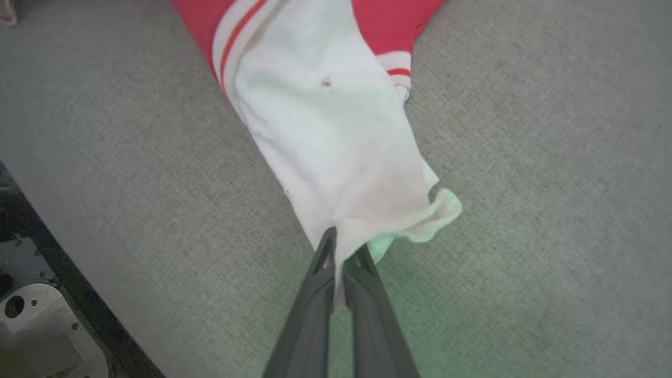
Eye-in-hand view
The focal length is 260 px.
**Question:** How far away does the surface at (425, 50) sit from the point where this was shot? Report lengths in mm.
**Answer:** 149 mm.

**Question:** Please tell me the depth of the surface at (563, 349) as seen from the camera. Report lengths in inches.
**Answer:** 4.9 in.

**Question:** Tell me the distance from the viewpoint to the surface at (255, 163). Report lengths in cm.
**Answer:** 13.1 cm.

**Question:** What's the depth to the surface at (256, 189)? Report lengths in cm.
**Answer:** 12.9 cm.

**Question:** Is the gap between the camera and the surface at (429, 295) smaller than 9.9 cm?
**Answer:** No.

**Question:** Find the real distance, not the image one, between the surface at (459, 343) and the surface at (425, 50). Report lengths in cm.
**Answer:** 15.6 cm.

